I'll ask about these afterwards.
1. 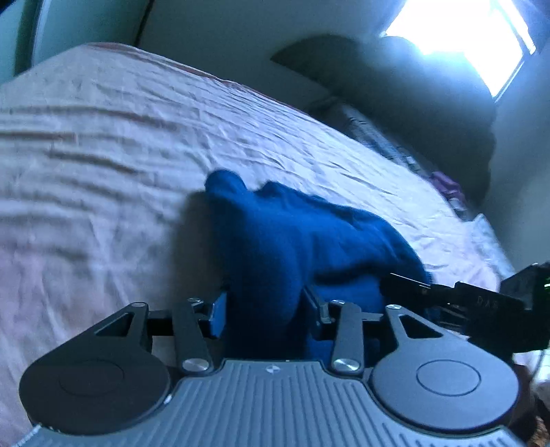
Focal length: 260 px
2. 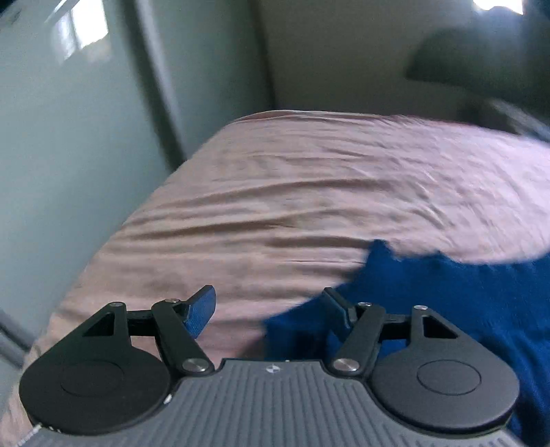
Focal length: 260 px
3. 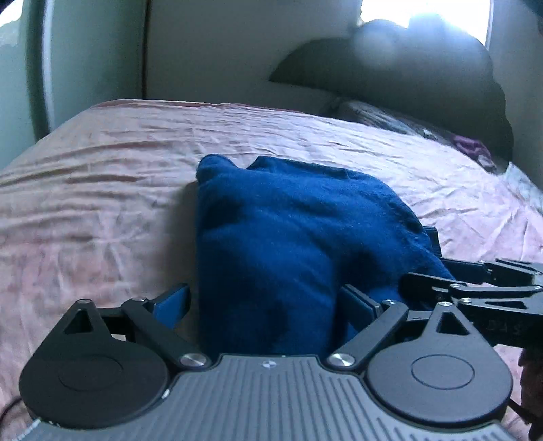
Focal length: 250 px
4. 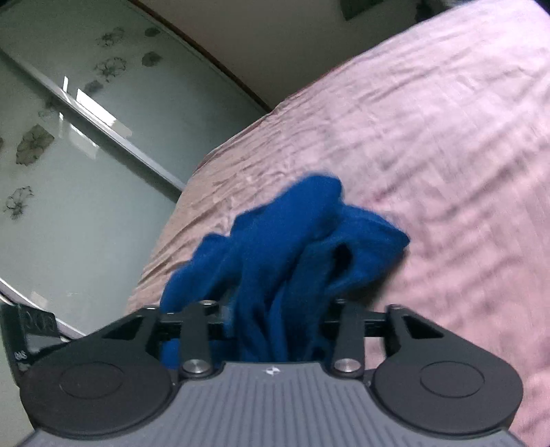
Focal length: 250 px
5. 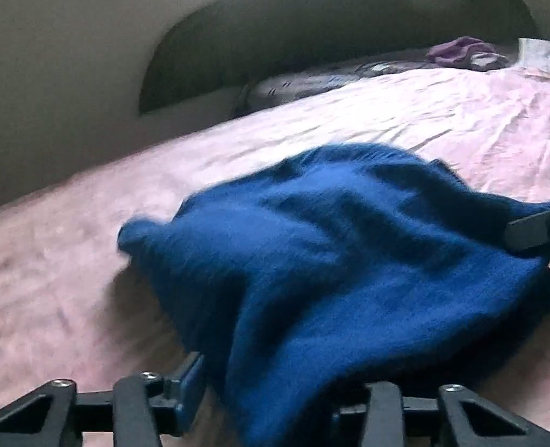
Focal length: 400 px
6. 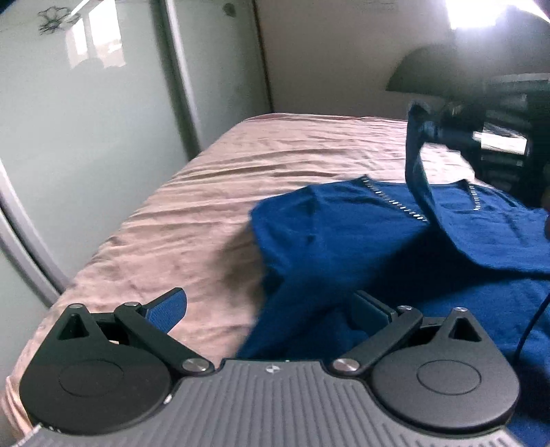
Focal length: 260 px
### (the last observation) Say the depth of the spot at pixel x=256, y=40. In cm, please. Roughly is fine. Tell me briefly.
Roughly 126 cm from the viewpoint.

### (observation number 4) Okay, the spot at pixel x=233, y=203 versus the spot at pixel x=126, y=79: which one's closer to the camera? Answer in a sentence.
The spot at pixel x=233, y=203 is nearer.

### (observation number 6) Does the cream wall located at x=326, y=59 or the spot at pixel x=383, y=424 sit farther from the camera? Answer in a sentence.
The cream wall located at x=326, y=59 is the farther one.

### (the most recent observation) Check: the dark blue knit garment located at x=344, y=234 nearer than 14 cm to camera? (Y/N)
N

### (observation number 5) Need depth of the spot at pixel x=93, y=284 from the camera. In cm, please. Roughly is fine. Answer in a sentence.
It's about 30 cm away.

